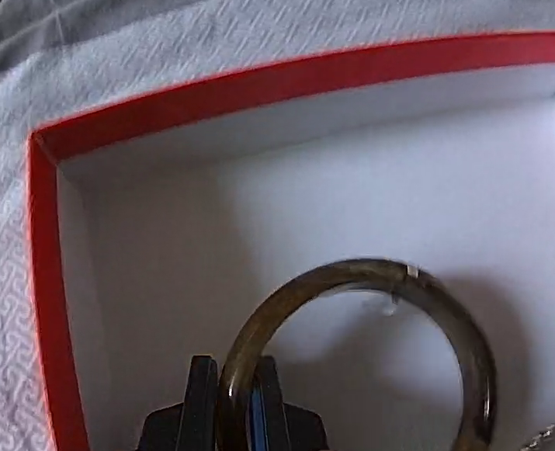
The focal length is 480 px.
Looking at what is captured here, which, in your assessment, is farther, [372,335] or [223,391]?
[372,335]

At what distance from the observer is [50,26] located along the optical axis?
0.681ft

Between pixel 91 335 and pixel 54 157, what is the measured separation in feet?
0.171

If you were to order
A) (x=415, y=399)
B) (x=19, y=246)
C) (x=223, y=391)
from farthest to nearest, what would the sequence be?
(x=19, y=246) > (x=415, y=399) > (x=223, y=391)

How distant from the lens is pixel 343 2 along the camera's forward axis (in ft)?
0.681

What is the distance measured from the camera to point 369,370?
0.130 metres

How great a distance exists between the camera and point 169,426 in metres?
0.091

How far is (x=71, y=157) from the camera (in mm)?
129

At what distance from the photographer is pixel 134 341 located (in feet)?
0.427

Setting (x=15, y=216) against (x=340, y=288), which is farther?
(x=15, y=216)

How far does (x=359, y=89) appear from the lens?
14.7cm

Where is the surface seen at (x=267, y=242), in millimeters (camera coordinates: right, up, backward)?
(-3, -5, -147)

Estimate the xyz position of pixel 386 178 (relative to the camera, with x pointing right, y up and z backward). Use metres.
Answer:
(0.037, 0.016, -0.159)

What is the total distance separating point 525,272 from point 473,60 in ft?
0.242

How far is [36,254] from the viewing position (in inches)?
4.03

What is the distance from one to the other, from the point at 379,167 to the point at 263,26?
0.289ft

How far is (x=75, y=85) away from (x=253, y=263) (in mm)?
114

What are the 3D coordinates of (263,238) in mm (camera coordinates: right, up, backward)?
(-4, -4, -147)

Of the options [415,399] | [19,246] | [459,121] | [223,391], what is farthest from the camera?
[459,121]

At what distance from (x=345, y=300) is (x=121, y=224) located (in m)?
0.073

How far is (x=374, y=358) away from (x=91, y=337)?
79 mm

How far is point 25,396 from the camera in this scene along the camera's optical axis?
0.394 ft
